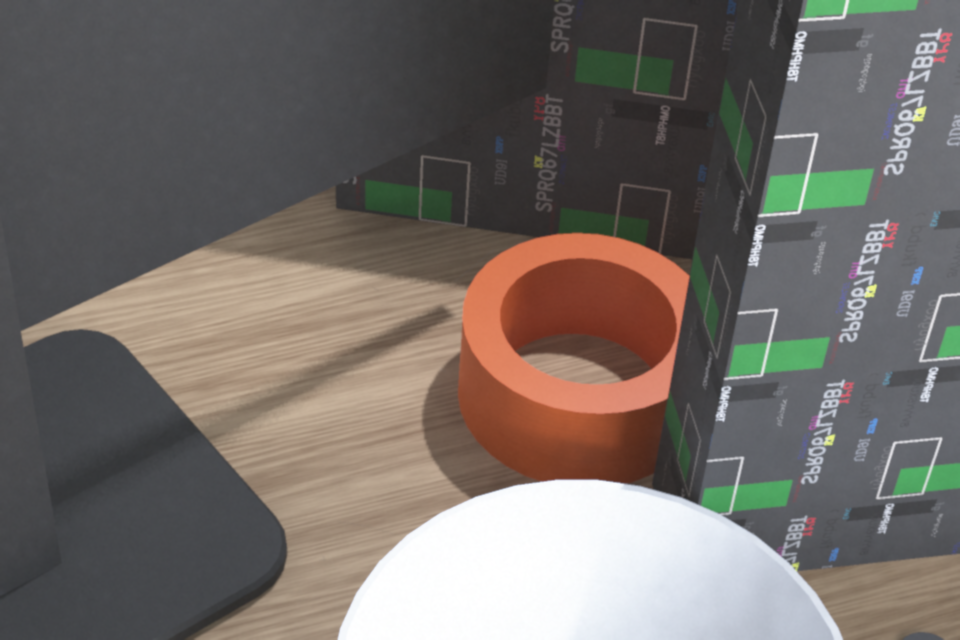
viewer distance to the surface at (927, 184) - 62.6 centimeters.
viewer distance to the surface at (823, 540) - 76.2 centimeters.
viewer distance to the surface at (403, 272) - 88.8 centimeters.
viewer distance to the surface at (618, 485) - 73.4 centimeters.
